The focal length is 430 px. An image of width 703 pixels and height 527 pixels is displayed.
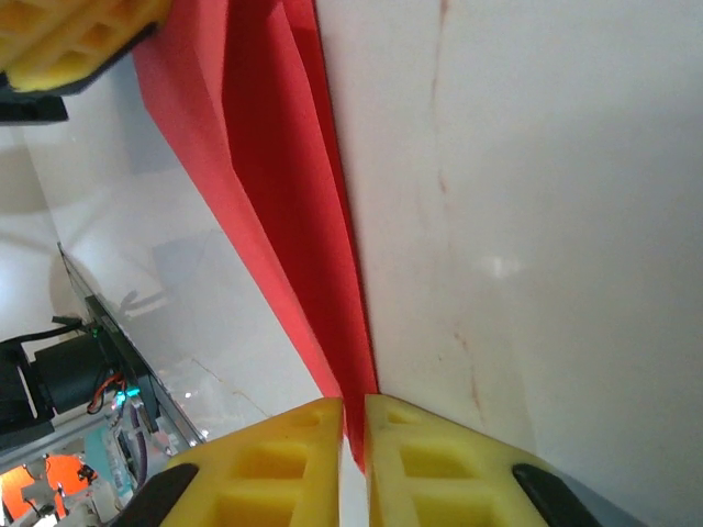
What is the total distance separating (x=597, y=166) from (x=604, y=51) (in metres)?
0.011

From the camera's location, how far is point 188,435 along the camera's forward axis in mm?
288

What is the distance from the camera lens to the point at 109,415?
1.389ft

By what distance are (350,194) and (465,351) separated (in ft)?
0.111

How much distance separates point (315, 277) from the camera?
9.0 centimetres

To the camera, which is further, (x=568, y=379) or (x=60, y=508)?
(x=60, y=508)

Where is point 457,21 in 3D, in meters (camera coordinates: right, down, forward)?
(0.013, -0.030, 0.053)

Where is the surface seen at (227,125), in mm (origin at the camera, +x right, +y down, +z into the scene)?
(-26, -30, 92)

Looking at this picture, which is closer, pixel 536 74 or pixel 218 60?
pixel 536 74

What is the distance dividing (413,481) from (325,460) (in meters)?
0.014

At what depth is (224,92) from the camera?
0.301 feet

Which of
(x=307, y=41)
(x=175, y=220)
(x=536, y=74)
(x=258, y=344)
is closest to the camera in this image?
(x=536, y=74)

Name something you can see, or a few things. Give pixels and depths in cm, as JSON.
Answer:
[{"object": "folded paper", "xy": [285, 219], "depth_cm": 9.0}]

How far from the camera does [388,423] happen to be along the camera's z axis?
0.078m

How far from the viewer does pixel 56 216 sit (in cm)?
56.2

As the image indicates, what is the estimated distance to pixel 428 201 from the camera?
66 millimetres

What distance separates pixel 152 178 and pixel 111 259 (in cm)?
17.5

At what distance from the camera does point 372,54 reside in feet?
0.214
